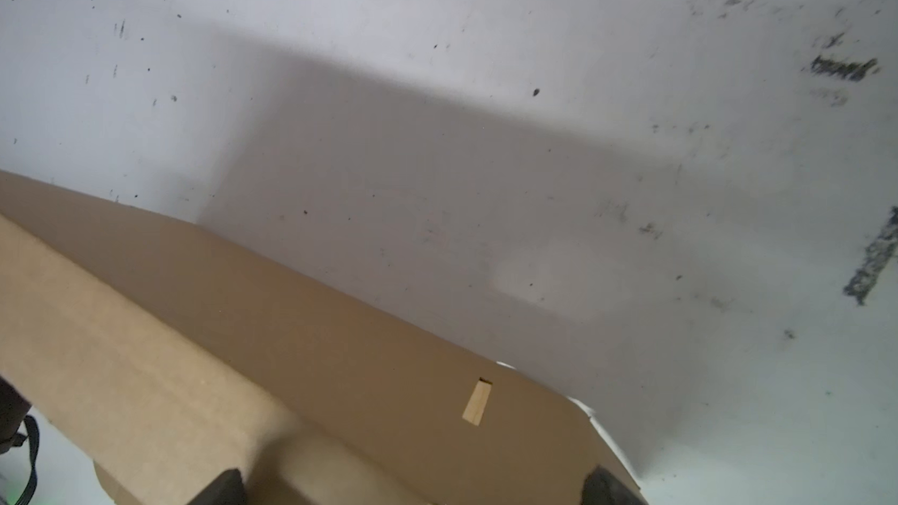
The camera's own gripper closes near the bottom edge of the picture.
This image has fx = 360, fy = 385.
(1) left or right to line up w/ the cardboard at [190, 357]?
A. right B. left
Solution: B.
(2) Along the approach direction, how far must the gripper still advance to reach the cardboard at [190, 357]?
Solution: 0.025m
